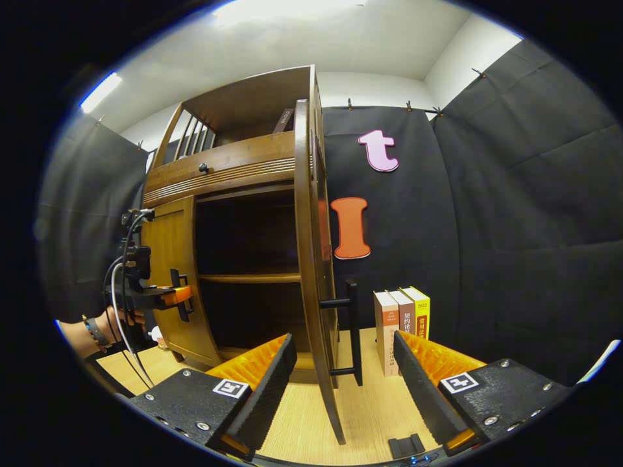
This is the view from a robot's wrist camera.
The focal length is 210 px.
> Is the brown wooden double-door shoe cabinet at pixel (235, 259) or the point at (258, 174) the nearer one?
It's the point at (258, 174).
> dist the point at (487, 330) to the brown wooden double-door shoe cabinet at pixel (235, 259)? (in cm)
Around 126.0 cm, point to point.
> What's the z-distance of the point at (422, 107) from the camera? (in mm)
1010 mm from the camera.
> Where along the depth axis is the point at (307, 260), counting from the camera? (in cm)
I'd say 15.3 cm.
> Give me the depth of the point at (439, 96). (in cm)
Close to 129.3 cm.
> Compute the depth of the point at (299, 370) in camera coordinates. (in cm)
47.0 cm.
